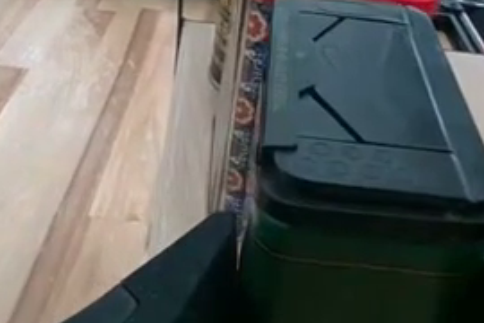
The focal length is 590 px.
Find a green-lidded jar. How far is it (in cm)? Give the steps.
Location: (380, 203)
Endpoints: (250, 222), (483, 254)
Size in pixels = sqrt((483 - 250)**2 + (254 - 222)**2) = 235 px
True size ~ 3.0 cm
Distance = focal length * true size / size in pixels = 590 * 3.0 / 235 = 7.5 cm
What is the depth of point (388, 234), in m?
0.071
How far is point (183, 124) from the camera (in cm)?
21.2
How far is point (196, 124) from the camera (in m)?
0.213
